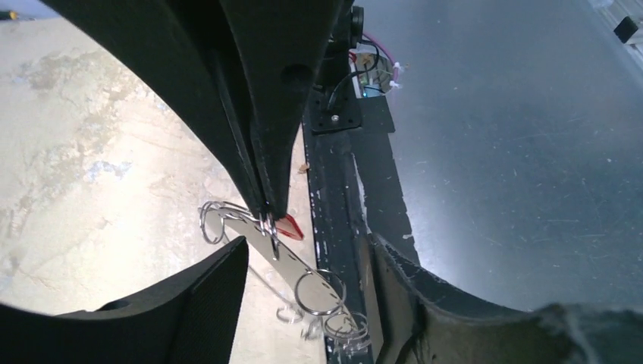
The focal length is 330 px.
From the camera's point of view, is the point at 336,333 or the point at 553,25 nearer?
the point at 336,333

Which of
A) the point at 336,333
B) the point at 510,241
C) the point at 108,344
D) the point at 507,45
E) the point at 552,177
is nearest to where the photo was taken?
the point at 108,344

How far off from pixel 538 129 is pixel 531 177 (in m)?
0.080

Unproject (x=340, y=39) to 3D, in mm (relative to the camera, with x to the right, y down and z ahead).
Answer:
(16, -166, 369)

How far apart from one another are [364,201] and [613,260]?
0.278 meters

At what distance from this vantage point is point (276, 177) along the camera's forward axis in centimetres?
10.6

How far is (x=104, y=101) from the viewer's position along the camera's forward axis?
492 millimetres

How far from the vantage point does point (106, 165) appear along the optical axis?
43.8cm

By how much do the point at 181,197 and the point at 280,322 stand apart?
0.655ft

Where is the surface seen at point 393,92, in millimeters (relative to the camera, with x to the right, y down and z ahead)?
(98, -133, 472)

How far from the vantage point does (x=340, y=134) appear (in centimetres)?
44.2

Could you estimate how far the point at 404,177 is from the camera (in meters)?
0.407

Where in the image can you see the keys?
(288, 262)

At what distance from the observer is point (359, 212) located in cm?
38.9

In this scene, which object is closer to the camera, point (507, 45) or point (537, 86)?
point (537, 86)

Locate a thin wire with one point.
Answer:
(265, 281)

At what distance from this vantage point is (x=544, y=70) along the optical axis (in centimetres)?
48.2

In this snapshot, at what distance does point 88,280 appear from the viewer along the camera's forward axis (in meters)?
0.365

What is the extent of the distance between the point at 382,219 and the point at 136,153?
343mm
